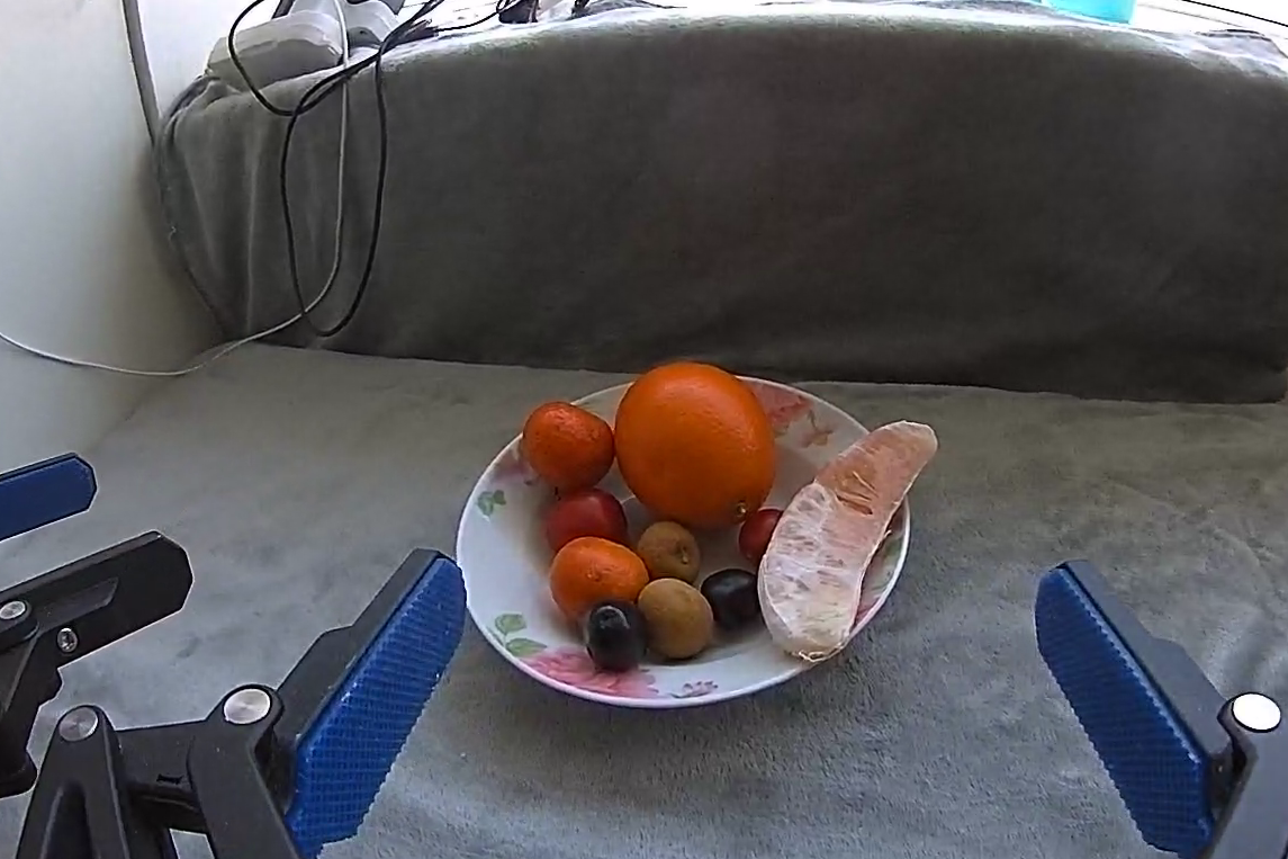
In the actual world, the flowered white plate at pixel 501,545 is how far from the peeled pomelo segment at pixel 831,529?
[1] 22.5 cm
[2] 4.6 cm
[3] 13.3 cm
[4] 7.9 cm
3

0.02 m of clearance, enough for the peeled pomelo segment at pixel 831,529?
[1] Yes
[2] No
2

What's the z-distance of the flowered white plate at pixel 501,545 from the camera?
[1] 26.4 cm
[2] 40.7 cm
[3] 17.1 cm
1

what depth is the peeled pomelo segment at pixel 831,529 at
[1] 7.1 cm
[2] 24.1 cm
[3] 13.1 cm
2

